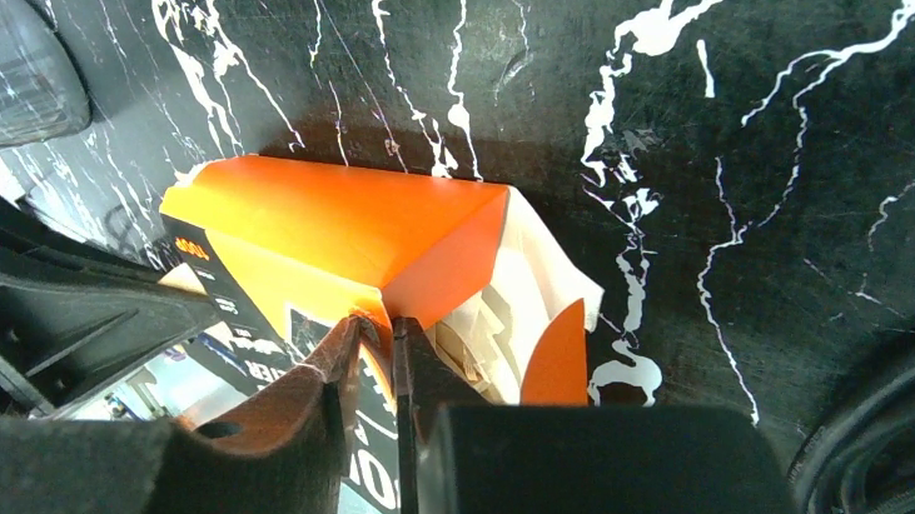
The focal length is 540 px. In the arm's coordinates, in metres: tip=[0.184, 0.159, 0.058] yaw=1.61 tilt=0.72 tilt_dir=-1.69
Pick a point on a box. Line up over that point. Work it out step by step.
Box: at (316, 241)
Spot straight below the gripper: (375, 327)
Offset right in the image ≈ -0.025 m
Offset up in the image ≈ 0.014 m
Image right, in the arm's axes = (cos(yaw), sin(yaw)) = (cos(1.61), sin(1.61)) = (-0.039, 0.999)
Image up, in the arm's axes = (-sin(yaw), cos(yaw)) = (-0.999, -0.039)
Move = offset right * image right + offset up * image up = -0.025 * (-0.039, 0.999) + 0.014 * (-0.999, -0.039) = (-0.013, -0.026) m
Goal = tip + move = (0.184, 0.159) + (-0.013, -0.026) = (0.171, 0.133) m
Length of the move = sqrt((-0.013)^2 + (-0.026)^2) = 0.029 m
Lined up to begin with (within 0.02 m)? 0.029 >= 0.02, so no
